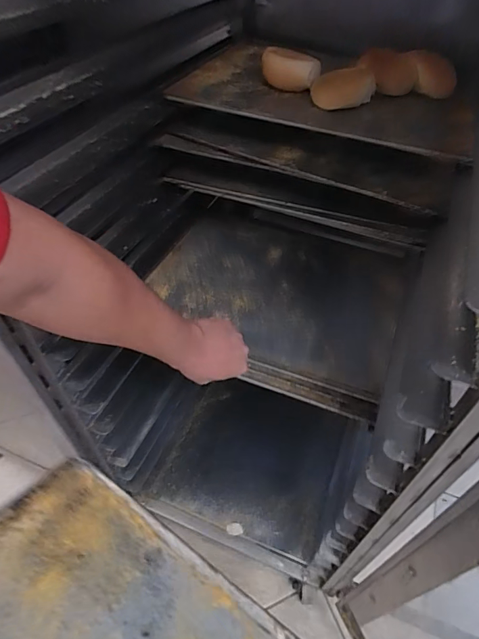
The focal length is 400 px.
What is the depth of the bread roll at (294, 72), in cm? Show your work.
Edge pixels: (261, 68), (321, 68)
True span ≈ 9.4 cm
Apparent span = 321 − 261 = 60 px
Distance from the camera = focal length × true span / apparent span = 400 × 9.4 / 60 = 62.7 cm
